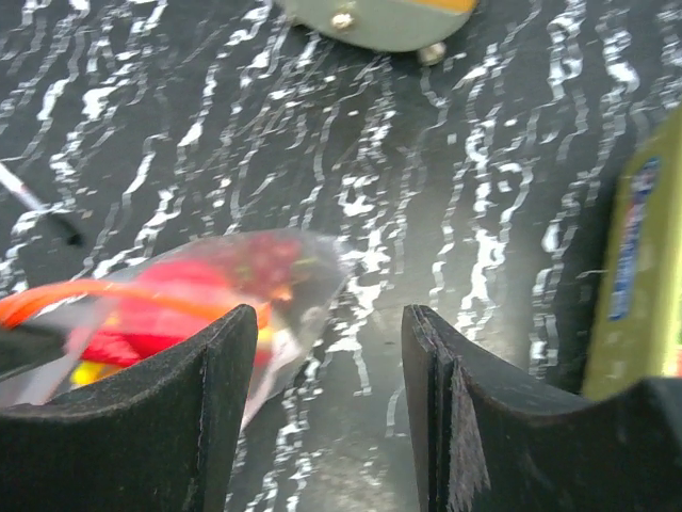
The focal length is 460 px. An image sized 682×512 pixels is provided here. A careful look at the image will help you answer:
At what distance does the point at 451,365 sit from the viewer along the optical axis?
0.091 metres

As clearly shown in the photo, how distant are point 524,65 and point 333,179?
226 millimetres

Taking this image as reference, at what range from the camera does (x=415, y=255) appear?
0.423m

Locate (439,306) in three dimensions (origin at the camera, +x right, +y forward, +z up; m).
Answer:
(0.088, 0.408, -0.045)

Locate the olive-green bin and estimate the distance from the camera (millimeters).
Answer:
[668, 245], 247 millimeters

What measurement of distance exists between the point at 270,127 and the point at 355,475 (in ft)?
1.110

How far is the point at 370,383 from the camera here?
39.9 centimetres

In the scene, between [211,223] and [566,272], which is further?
[211,223]

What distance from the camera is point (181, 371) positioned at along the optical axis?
0.290 feet

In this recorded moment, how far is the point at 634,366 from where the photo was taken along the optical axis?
0.269 metres

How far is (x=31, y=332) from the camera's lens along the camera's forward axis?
0.683ft

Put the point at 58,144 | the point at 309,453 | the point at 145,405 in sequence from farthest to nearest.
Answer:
the point at 58,144, the point at 309,453, the point at 145,405

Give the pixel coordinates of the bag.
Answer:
(221, 277)

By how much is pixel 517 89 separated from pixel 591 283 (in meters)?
0.203

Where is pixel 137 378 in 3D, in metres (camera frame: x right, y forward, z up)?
(-0.038, 0.087, -0.023)

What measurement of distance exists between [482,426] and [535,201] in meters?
0.399

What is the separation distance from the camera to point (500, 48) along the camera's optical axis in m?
0.468

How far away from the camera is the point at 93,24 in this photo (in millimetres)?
540

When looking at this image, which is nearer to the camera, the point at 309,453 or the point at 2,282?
the point at 309,453
